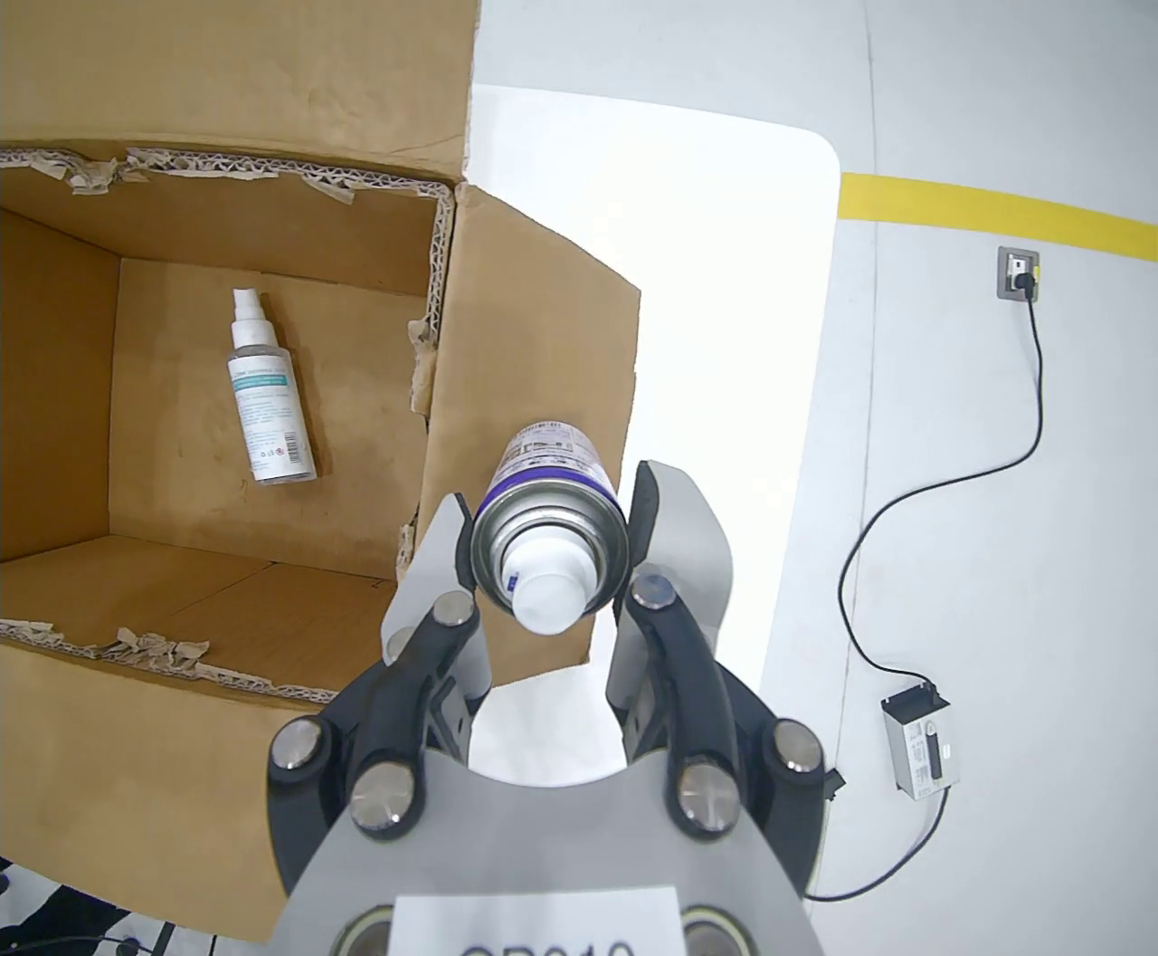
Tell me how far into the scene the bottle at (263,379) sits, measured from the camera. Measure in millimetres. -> Approximately 302 millimetres.
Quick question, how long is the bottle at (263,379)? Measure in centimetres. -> Approximately 13.6 centimetres.
